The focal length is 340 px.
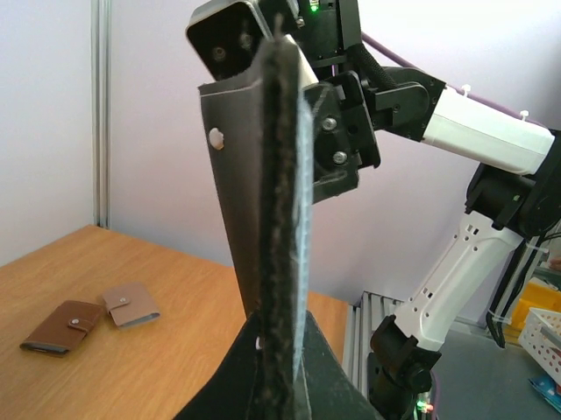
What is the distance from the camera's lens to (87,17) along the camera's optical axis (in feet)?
2.435

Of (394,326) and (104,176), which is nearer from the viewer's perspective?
(394,326)

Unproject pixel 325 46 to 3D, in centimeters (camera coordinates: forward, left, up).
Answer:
(26.4, -3.7, 12.4)

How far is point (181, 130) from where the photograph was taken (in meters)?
0.811

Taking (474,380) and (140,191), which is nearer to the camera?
(474,380)

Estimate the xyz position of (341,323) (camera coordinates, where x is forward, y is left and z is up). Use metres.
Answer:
(0.715, -0.133, -0.242)

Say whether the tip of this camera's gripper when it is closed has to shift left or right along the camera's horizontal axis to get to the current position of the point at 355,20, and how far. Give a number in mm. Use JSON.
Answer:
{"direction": "right", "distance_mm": 60}

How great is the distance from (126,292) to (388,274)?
1.869ft

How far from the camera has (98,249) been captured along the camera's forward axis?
809 mm

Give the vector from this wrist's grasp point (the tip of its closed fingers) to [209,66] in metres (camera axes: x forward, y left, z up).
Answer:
(0.111, 0.042, 0.119)

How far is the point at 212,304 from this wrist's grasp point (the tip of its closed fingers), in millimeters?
641

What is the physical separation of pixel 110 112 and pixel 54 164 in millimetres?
181

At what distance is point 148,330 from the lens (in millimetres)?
604

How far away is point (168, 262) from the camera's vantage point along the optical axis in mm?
814

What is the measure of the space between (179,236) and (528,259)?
31.54 inches

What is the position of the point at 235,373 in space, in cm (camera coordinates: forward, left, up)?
(6.1, 0.8, -3.0)

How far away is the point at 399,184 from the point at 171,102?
0.546 meters

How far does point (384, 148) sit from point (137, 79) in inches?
22.94

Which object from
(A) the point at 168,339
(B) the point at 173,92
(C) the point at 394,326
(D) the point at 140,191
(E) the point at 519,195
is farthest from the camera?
(D) the point at 140,191

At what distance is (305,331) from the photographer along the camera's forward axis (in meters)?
0.078

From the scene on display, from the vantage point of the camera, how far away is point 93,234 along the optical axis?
86.8 cm

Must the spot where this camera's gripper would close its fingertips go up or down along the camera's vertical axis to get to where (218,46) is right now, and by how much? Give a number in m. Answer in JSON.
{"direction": "up", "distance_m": 0.127}

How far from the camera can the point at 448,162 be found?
2.266 feet

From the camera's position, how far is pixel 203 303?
27.48 inches

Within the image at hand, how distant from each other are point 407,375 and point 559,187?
29.9cm

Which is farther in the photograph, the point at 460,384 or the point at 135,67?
the point at 135,67

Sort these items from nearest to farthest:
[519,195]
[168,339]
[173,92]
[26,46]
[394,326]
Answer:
1. [519,195]
2. [394,326]
3. [168,339]
4. [26,46]
5. [173,92]
